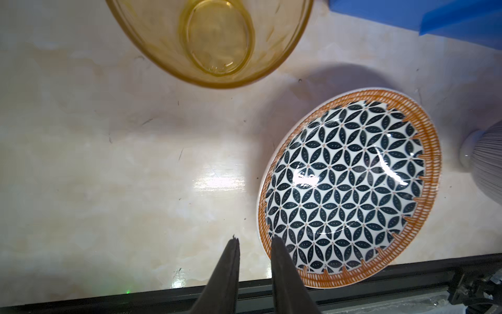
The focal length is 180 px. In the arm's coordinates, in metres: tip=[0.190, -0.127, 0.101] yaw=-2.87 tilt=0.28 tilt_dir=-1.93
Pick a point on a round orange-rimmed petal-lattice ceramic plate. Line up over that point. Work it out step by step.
Round orange-rimmed petal-lattice ceramic plate: at (349, 189)
Where the gripper would land: (236, 178)
Offset right in the picture ≈ 0.136 m
Offset up in the picture ≈ -0.020 m
Picture right, in the arm's axes = (cos(yaw), sin(yaw)) = (cos(-2.87), sin(-2.87)) = (-0.963, -0.268)
Picture up, in the arm's axes = (-sin(yaw), cos(yaw)) = (0.268, -0.963)
Move = offset right × picture right + offset up × picture up = 0.136 × (-0.963, -0.268) + (-0.020) × (0.268, -0.963) = (-0.136, -0.017) m
Goal = tip + move = (0.190, -0.127) + (-0.136, -0.017) = (0.054, -0.144) m
Length of the move = √((-0.136)² + (-0.017)²) = 0.137 m
Already lined up (within 0.02 m)? 0.137 ≥ 0.02, so no
